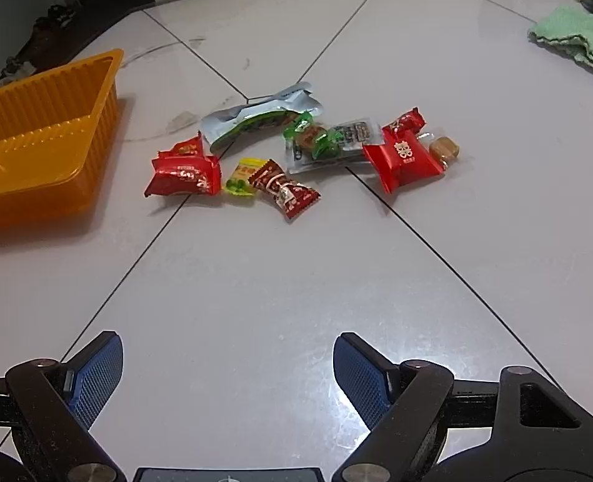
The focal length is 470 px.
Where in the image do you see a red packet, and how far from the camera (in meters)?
(182, 174), 0.379 meters

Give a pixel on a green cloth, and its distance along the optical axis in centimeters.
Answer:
(579,37), 42.5 centimeters

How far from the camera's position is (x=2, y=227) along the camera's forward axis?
0.426 m

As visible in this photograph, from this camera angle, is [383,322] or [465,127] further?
[465,127]

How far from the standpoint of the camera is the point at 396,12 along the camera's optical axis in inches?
21.98

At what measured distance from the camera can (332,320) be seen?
31.6cm

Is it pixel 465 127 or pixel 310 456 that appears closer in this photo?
pixel 310 456

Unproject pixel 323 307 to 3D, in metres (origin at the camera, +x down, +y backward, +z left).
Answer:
(0.046, -0.323, -0.019)

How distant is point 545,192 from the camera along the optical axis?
35.0cm

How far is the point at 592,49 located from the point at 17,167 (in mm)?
689

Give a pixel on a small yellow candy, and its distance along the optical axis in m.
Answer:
[242,177], 0.389 m

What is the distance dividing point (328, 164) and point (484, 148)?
0.143 m

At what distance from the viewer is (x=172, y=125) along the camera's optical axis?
0.476 m

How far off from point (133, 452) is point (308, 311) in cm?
15.4

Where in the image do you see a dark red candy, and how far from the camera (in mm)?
(285,189), 370 mm

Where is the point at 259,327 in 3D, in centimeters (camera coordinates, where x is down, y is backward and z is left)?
(6.0, -32.0, 2.5)

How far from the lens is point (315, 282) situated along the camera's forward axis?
0.335 meters

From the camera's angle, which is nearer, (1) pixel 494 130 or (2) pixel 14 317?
(2) pixel 14 317

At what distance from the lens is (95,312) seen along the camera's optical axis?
346 millimetres

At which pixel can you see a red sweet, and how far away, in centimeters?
(402, 162), 35.4 centimeters

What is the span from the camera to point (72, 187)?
0.376 m

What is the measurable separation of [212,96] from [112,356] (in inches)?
16.82

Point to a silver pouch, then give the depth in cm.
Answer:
[261,118], 41.9 cm
